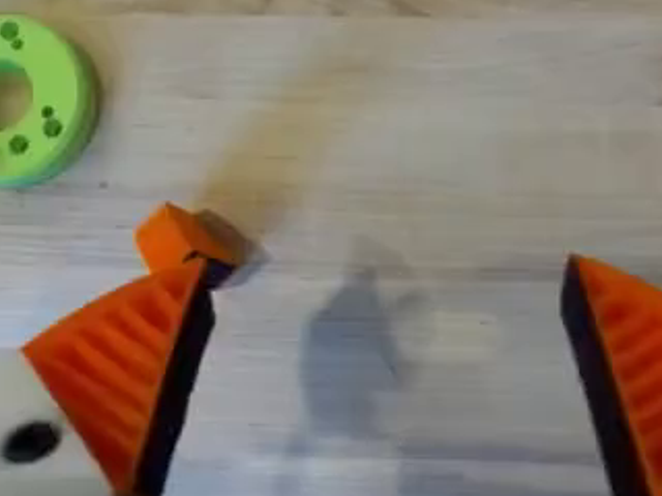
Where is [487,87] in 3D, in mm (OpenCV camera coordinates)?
(82, -84, 390)

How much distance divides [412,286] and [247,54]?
0.496ft

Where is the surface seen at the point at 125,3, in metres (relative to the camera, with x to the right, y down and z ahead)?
(-0.111, -0.133, 0.414)

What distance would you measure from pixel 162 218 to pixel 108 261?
0.275 feet

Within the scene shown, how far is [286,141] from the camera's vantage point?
397mm

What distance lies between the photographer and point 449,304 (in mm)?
380

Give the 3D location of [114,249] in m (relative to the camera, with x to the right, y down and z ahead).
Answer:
(-0.112, 0.000, 0.401)

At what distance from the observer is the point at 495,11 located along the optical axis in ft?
1.290

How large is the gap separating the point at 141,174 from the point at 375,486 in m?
0.200

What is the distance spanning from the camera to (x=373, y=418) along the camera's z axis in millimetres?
379

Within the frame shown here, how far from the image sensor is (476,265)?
0.381 m

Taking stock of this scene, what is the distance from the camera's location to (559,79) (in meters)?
0.386

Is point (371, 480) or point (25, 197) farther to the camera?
point (25, 197)

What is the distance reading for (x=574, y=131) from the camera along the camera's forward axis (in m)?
0.383

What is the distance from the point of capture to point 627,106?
38.1cm

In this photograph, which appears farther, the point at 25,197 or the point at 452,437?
the point at 25,197

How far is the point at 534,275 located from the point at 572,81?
10.3cm

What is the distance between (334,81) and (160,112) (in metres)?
0.093

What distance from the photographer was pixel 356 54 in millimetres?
398

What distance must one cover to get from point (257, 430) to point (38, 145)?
0.181m
